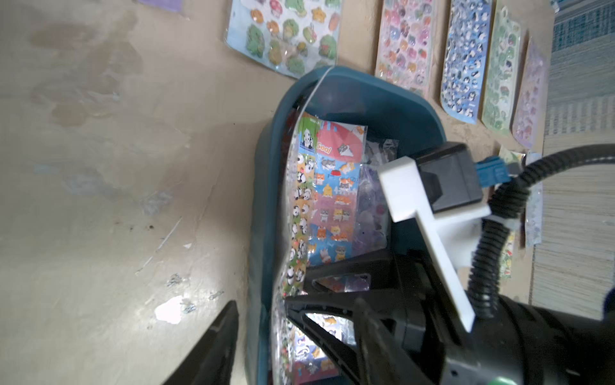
Distance of the cat sheet at [335, 200] from the gripper fingertips? No need to be exact.
approx. 11 cm

The panda sheet at [301, 207]: how far in front of the fingers, along the direction the hand points? No need to be exact.
approx. 9 cm

